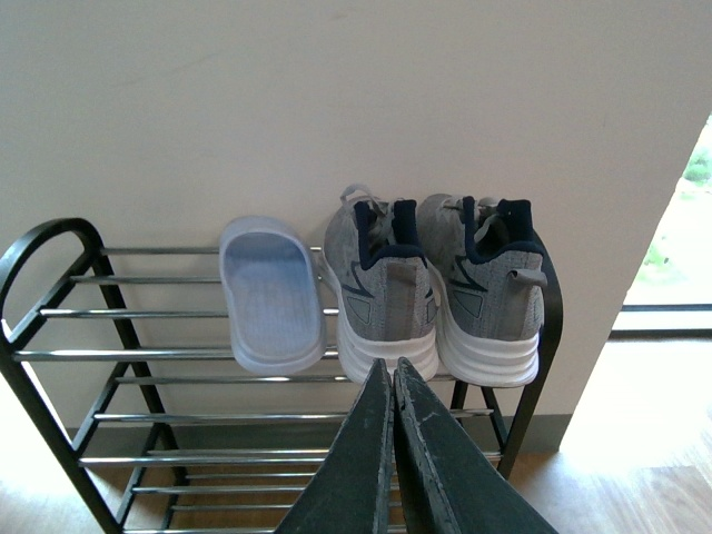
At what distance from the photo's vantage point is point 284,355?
0.349m

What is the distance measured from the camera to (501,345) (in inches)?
12.10

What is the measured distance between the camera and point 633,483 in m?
0.840

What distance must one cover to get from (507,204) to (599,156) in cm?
22.2

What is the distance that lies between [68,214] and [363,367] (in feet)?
1.349

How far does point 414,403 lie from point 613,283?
2.069 feet

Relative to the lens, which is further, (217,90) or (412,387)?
(217,90)

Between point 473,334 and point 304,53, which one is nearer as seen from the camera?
point 473,334

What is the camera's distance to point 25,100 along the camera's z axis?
1.443 feet

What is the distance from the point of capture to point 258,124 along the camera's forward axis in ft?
1.525

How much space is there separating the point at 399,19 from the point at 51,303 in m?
0.438

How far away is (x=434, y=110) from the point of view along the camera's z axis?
0.464 m

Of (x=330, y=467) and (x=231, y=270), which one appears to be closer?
(x=330, y=467)

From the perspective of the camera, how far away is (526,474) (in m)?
0.859

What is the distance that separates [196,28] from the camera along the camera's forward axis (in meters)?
0.413

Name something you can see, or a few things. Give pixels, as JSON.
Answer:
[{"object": "rack", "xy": [167, 315]}]

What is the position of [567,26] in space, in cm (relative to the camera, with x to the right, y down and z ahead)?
(20.6, -23.9, 42.6)

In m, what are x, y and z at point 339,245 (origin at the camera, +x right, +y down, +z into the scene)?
(-0.015, -0.025, 0.406)
